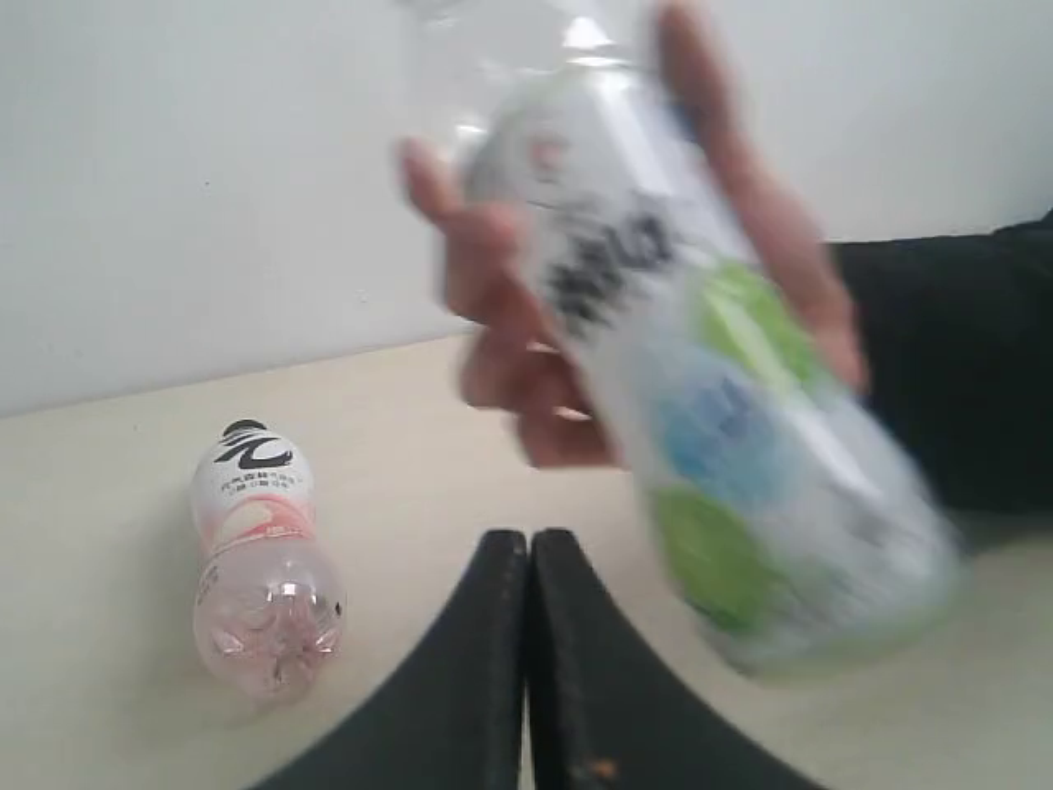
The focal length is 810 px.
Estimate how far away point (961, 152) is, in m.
0.653
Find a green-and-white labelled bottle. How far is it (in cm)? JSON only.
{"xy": [708, 397], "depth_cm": 13.6}
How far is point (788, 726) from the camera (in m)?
0.323
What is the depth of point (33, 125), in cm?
57.8
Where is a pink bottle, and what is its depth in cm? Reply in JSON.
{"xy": [260, 545], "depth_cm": 36.6}
